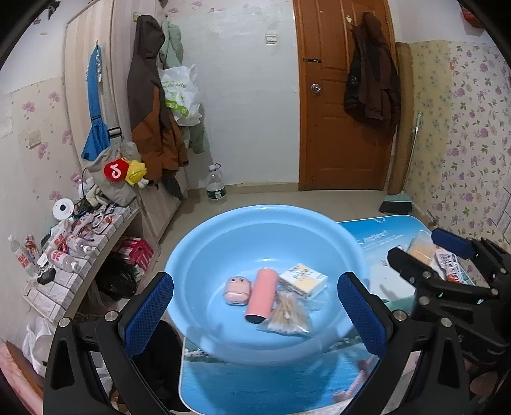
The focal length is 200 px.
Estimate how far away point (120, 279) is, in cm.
77.9
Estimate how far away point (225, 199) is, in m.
1.650
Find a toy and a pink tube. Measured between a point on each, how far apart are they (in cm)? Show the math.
Toy: at (236, 293), depth: about 27.2 cm
Pink tube: at (265, 286), depth: about 27.7 cm
Offset in the image plane: about 4.3 cm
Depth offset = 27.7 - 27.2 = 0.5 cm
Straight-line distance = sqrt(offset in the image plane^2 + depth offset^2) = sqrt(4.3^2 + 0.5^2) = 4.3 cm
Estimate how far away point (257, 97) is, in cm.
128.9
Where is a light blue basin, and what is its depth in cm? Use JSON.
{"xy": [240, 241], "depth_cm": 33.3}
